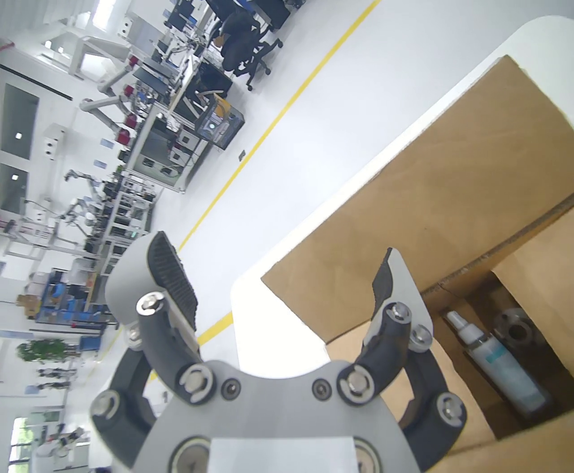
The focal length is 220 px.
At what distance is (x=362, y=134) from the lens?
1291 mm

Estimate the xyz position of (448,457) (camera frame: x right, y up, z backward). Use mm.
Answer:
(142, -185, -156)

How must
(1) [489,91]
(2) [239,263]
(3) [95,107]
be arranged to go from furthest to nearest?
(3) [95,107], (2) [239,263], (1) [489,91]

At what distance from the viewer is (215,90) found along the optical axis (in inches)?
127.86

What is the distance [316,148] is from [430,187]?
1.496 metres

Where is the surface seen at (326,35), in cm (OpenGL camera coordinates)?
(43.6, 185.9, -185.9)

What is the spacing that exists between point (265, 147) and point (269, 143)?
53 mm

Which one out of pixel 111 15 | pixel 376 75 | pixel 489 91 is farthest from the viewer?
pixel 111 15

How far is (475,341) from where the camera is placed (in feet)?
0.849

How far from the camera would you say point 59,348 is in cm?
420.2

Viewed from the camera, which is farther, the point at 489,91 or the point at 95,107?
the point at 95,107

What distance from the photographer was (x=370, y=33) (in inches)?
58.04

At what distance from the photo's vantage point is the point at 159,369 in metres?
0.063

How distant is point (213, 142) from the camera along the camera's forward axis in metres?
2.630

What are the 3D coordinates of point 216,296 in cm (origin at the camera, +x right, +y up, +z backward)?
(-55.8, -52.2, -190.6)

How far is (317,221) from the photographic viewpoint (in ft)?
1.756

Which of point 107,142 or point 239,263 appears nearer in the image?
point 239,263

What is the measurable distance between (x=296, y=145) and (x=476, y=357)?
5.647 feet

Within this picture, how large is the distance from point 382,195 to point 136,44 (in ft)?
25.146

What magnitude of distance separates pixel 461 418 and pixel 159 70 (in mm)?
3718

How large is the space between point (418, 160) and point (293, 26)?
330.7 centimetres

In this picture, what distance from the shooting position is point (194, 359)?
0.225 feet

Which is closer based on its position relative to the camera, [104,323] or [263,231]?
[263,231]
